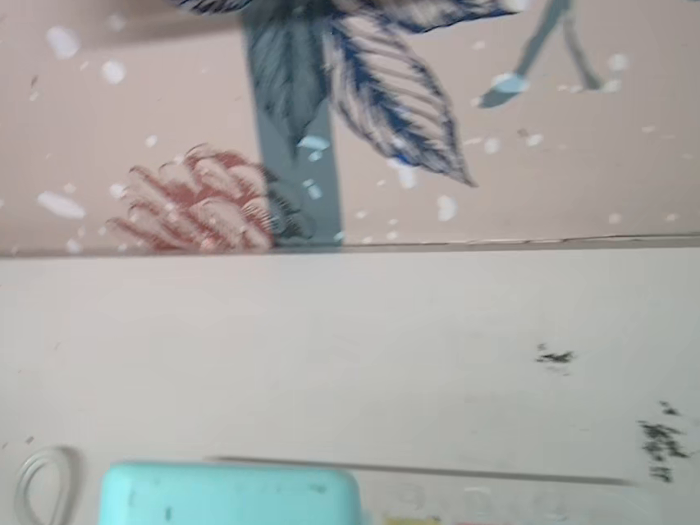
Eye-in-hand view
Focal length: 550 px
How far is the spot at (544,342) located from the spot at (493,340)? (Unit: centimeters) Roughly is fine. Use a full sentence. The Euclidean distance from the spot at (544,342) to the spot at (493,340) measures 4 centimetres.
Which of these is closer to the viewer: the spot at (544,342) or the spot at (277,257)? Use a full sentence. Of the two, the spot at (544,342) and the spot at (277,257), the one nearest the camera is the spot at (544,342).
How far would I have to move to get from the spot at (196,359) to the spot at (394,318) in a straight line? (Unit: centimeters) Roughly is fine. Use a full sentence. The spot at (196,359) and the spot at (394,318) sit about 19 centimetres from each other.
Camera-to-spot at (394,318) range? (Unit: centimeters) Roughly is fine. Use a full sentence. The camera sees the spot at (394,318) at a depth of 55 centimetres.
How far off is the spot at (644,295) from whoever took this picture? (Unit: centimeters) Roughly is fine. Use a full sentence. In this image, the depth of the spot at (644,295) is roughly 56 centimetres.
Tell me the distance from the camera to the spot at (493,340). (Unit: centimeters) Roughly is fine. Use a full sentence. The spot at (493,340) appears at a camera distance of 53 centimetres.
Work out how far the spot at (450,29) is from the camera's viewpoint. (Unit: centimeters) Roughly is fine. Use a full sentence. The camera sees the spot at (450,29) at a depth of 55 centimetres.
